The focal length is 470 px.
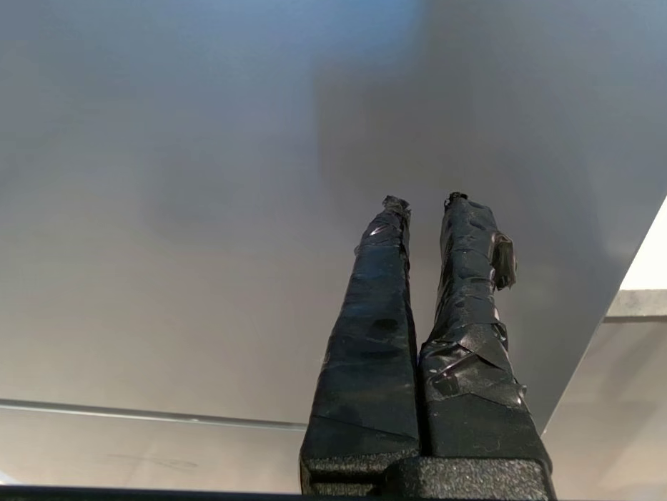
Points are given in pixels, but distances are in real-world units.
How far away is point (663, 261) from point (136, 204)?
0.42 metres

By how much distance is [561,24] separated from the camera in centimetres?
14.6

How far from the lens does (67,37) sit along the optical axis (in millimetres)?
173

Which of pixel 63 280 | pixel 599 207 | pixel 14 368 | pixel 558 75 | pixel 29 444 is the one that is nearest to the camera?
pixel 558 75

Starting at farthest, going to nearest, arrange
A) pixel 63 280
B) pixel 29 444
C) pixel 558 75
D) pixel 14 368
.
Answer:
pixel 29 444 > pixel 14 368 > pixel 63 280 > pixel 558 75

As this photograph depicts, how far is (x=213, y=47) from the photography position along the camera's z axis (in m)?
0.17

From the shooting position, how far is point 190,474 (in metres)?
0.50

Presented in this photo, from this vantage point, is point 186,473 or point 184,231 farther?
point 186,473

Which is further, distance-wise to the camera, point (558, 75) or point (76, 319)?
point (76, 319)

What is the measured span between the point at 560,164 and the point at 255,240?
0.14 m

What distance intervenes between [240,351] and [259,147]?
0.16 m

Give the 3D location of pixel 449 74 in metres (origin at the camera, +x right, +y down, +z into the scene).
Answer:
(0.041, -0.062, 0.163)

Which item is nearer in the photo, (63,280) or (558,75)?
(558,75)

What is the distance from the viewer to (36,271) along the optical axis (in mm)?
272

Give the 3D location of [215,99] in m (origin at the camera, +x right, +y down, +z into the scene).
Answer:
(-0.045, -0.058, 0.182)

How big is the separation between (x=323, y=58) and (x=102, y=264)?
17.2 centimetres

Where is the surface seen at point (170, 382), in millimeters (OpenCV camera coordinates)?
(-120, 98, 351)

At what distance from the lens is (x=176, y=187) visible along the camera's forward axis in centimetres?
21.5

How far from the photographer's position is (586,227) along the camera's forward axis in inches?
7.98

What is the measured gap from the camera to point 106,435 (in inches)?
17.38

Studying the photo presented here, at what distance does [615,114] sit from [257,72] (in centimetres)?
13.2

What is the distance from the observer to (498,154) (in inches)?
7.15

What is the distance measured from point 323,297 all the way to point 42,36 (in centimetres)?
16.5
